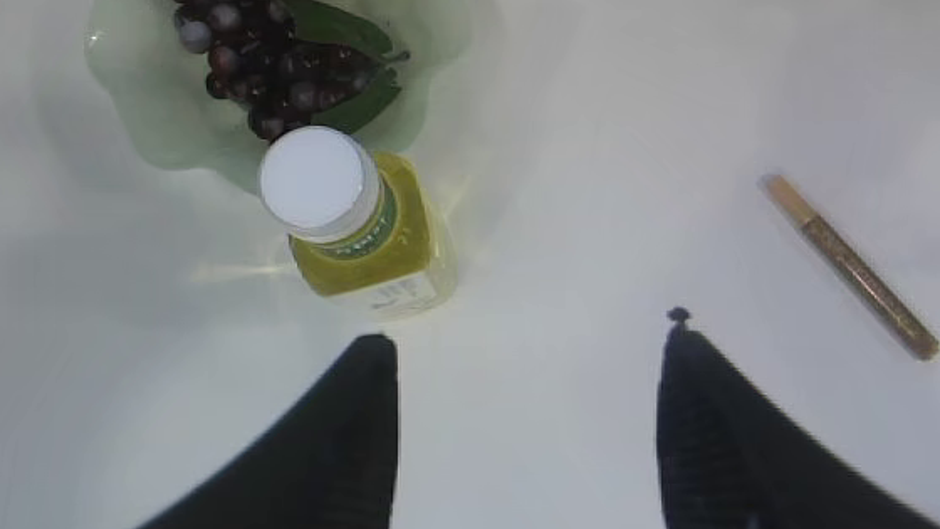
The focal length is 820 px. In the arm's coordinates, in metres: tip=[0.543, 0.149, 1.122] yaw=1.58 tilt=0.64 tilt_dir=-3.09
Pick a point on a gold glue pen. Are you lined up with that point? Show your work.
Gold glue pen: at (804, 217)
Where the gripper would land, going straight down: (536, 399)
Error right in the image ≈ 0.157 m
Error up in the image ≈ 0.105 m
Image right, in the arm's axes = (cos(yaw), sin(yaw)) = (cos(1.58), sin(1.58)) = (-0.009, 1.000)
Image up, in the arm's axes = (-sin(yaw), cos(yaw)) = (-1.000, -0.009)
Move = error right × image right + error up × image up = 0.157 × (-0.009, 1.000) + 0.105 × (-1.000, -0.009) = (-0.106, 0.156) m
Target = tip + move = (0.543, 0.149) + (-0.106, 0.156) = (0.437, 0.305) m
Length of the move = √((-0.106)² + 0.156²) = 0.189 m
Lined up (within 0.02 m)? 0.189 ≥ 0.02, so no
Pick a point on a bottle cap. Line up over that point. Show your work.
Bottle cap: at (319, 183)
Where the gripper would land, going straight down: (536, 399)
Error right in the image ≈ -0.076 m
Error up in the image ≈ 0.074 m
Image right, in the arm's axes = (cos(yaw), sin(yaw)) = (cos(1.58), sin(1.58)) = (-0.009, 1.000)
Image up, in the arm's axes = (-sin(yaw), cos(yaw)) = (-1.000, -0.009)
Move = error right × image right + error up × image up = -0.076 × (-0.009, 1.000) + 0.074 × (-1.000, -0.009) = (-0.073, -0.077) m
Target = tip + move = (0.543, 0.149) + (-0.073, -0.077) = (0.470, 0.072) m
Length of the move = √((-0.073)² + (-0.077)²) = 0.106 m
Already lined up (within 0.02 m)? 0.106 ≥ 0.02, so no
